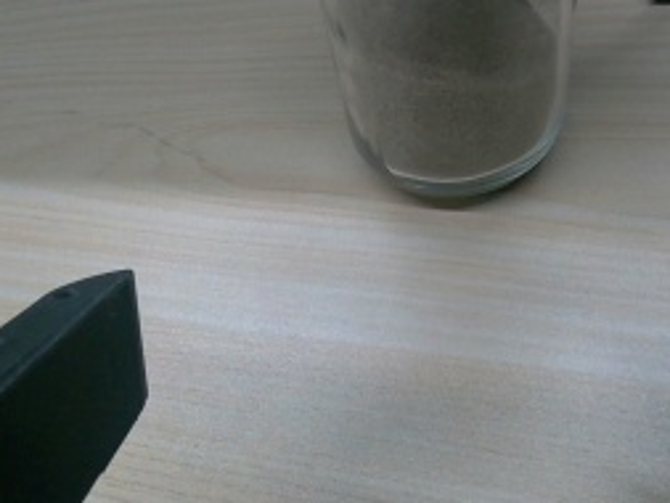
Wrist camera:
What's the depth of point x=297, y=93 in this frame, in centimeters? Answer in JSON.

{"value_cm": 25.6}

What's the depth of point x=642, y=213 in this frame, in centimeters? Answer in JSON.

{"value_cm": 18.3}

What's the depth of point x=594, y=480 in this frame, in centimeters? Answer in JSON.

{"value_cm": 13.8}

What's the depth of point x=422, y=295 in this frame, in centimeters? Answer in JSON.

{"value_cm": 18.0}

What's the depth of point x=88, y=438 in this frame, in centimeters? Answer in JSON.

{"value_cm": 7.9}

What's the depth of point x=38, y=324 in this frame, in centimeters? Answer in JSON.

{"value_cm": 7.6}

